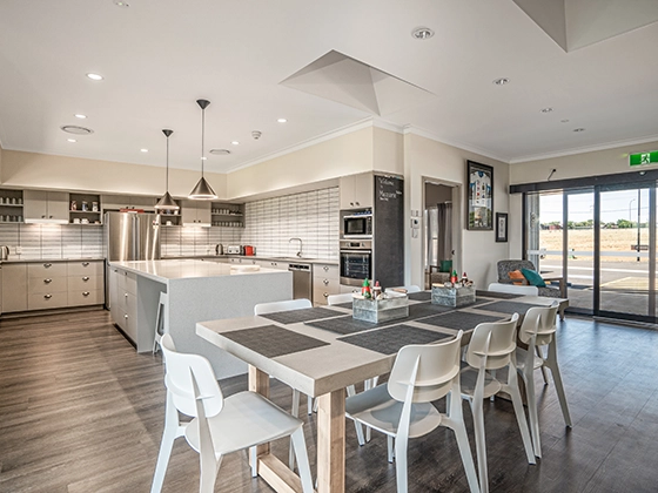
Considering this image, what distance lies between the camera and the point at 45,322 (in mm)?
5732

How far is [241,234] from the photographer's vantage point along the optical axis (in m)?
8.98

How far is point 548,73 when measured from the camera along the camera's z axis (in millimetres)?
3597

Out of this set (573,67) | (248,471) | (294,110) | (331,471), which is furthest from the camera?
(294,110)

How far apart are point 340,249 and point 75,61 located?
143 inches

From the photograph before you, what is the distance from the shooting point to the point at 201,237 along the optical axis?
8453 mm

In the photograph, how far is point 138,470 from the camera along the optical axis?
2.08 meters

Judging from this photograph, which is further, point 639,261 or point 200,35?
point 639,261

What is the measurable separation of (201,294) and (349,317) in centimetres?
170

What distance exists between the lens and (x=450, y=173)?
236 inches

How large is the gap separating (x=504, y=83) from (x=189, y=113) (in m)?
3.52

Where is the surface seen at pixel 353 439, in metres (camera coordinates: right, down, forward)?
(0.15, 1.23, 2.43)

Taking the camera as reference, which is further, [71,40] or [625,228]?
[625,228]

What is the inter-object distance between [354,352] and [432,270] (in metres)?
6.94

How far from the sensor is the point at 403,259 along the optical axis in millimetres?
5399

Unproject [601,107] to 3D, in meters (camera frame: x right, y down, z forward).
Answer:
(3.18, -1.63, 4.54)

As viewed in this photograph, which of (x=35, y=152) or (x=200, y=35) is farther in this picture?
(x=35, y=152)

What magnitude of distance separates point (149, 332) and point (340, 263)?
8.51ft

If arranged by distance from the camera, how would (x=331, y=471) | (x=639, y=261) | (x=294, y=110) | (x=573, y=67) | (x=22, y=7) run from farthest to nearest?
(x=639, y=261)
(x=294, y=110)
(x=573, y=67)
(x=22, y=7)
(x=331, y=471)

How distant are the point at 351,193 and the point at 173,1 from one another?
3251 millimetres

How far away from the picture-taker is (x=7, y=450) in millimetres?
2257

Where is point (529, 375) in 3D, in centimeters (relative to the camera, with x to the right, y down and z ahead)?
(124, 79, 239)

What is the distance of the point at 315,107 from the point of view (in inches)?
174
